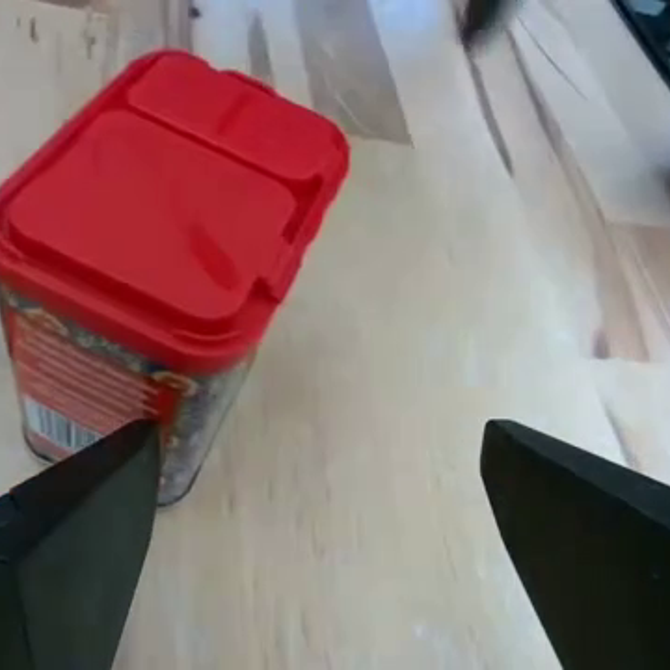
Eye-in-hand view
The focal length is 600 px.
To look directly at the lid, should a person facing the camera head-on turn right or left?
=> Right
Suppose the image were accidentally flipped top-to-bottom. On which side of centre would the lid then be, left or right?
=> Left
